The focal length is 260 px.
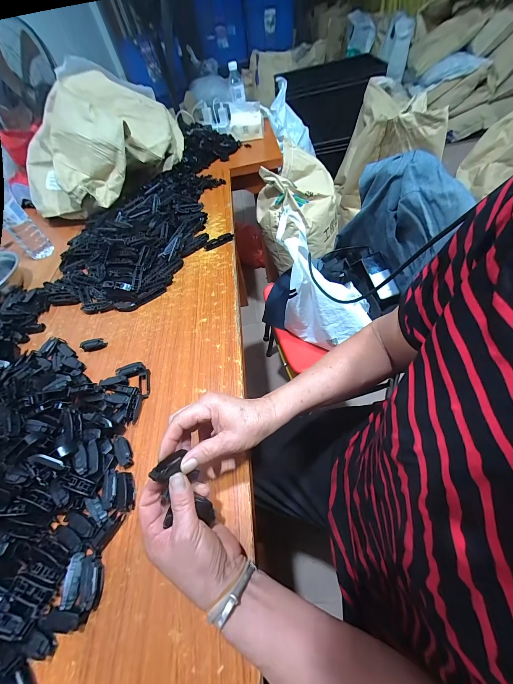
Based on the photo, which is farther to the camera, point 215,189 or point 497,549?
point 215,189

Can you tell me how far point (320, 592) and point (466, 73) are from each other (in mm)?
2702

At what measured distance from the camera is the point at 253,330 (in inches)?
48.40

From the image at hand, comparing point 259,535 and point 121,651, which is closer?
point 121,651

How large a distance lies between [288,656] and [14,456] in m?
0.40

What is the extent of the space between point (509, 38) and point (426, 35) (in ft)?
1.48

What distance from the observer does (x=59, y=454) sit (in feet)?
1.15

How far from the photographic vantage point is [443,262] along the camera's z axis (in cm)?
23.5

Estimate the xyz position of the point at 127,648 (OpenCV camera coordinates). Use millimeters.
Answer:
(-135, 320, 270)

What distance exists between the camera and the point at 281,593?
25.3 cm

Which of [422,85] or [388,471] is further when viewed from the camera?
[422,85]

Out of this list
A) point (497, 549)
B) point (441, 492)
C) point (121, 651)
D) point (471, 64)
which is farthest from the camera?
point (471, 64)

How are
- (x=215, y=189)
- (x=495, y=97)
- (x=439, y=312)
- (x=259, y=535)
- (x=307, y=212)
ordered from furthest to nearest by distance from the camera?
1. (x=495, y=97)
2. (x=307, y=212)
3. (x=215, y=189)
4. (x=259, y=535)
5. (x=439, y=312)

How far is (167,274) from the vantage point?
603mm

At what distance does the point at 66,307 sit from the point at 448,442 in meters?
0.74

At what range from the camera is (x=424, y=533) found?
8.52 inches

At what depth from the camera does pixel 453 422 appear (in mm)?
212

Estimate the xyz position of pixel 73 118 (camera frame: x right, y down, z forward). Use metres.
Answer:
(-0.522, -0.635, 0.734)

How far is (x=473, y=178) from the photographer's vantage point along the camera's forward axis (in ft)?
4.57

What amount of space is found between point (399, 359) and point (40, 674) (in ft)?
1.73

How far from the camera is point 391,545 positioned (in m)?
0.27

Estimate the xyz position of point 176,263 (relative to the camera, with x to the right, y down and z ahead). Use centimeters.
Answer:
(-19.2, -19.0, 62.0)

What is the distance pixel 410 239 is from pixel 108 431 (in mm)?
708
